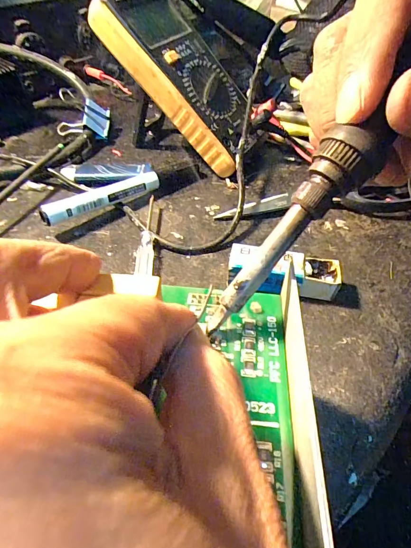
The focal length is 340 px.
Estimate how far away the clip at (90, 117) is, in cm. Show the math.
Endpoints: (58, 125), (110, 125)
Real size ≈ 5.4 cm
Apparent size = 110 - 58 = 52 px
Distance = focal length * real size / apparent size = 340 * 5.4 / 52 = 35.3 cm
